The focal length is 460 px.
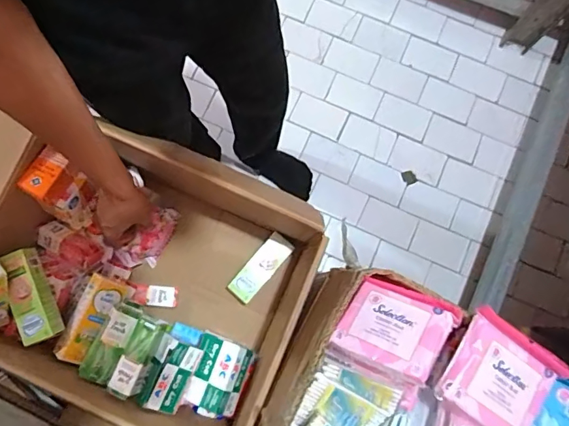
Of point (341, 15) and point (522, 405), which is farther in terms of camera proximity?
point (341, 15)

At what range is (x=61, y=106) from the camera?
1.362 feet

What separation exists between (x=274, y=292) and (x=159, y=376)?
23.2 centimetres

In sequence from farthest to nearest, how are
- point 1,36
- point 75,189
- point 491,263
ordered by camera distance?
point 491,263
point 75,189
point 1,36

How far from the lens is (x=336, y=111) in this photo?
129.9cm

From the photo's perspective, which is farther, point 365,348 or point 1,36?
point 365,348

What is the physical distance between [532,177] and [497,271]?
0.298 metres

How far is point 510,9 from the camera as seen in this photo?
1.230 m

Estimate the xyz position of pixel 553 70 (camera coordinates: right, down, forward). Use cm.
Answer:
(74.2, -39.9, 131.1)

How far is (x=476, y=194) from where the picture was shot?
128.5 centimetres

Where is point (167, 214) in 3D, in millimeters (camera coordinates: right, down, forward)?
(-192, 2, 736)

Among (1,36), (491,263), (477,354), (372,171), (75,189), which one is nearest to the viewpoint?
(1,36)

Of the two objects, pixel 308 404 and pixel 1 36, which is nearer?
pixel 1 36

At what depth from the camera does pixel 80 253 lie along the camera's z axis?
2.138 ft

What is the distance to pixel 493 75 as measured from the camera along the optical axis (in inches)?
52.97

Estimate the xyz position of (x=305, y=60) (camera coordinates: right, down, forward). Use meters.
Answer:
(0.056, -0.436, 1.297)

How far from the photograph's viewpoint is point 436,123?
1.318 metres

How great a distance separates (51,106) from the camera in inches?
15.85

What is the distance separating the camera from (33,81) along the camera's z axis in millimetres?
376

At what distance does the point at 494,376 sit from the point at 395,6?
1200 millimetres

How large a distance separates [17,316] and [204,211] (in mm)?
316

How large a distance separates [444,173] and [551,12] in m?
0.471

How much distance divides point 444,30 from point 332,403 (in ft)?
4.052
